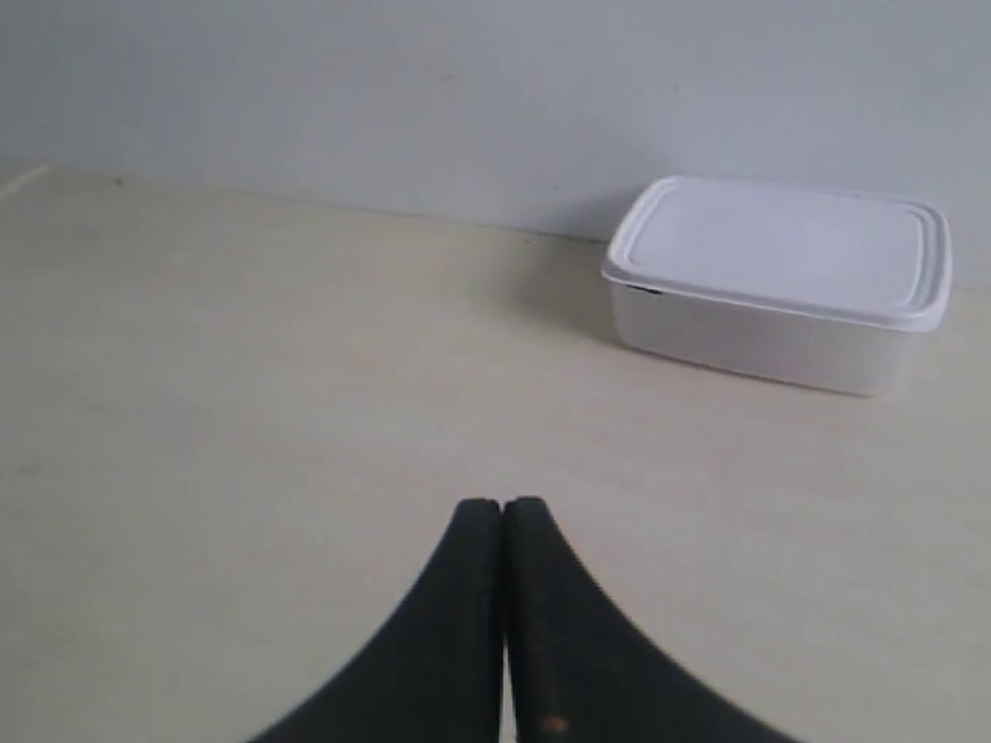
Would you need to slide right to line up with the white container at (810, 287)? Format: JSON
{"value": true}

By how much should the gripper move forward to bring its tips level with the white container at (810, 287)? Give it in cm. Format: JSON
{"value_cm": 30.0}

